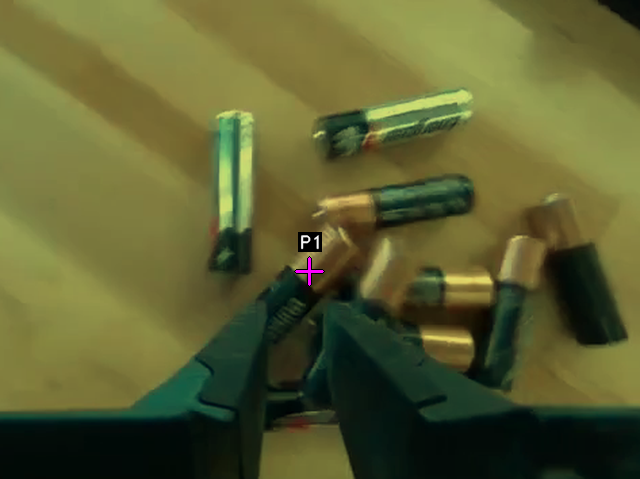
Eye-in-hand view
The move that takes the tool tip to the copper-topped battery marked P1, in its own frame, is 0 in right, 0 in up and 1 in forward.
